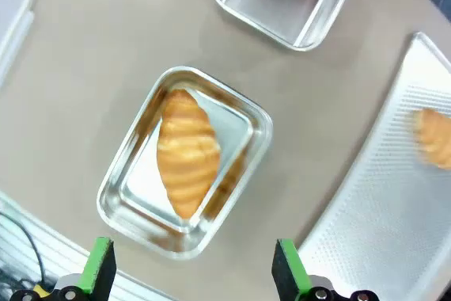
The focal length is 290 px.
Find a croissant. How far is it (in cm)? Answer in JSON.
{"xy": [187, 153], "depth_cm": 29.2}
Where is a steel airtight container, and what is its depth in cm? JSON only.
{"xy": [126, 198], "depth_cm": 34.2}
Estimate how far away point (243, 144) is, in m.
0.330
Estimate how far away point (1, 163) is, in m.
0.342
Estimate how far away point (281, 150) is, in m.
0.337
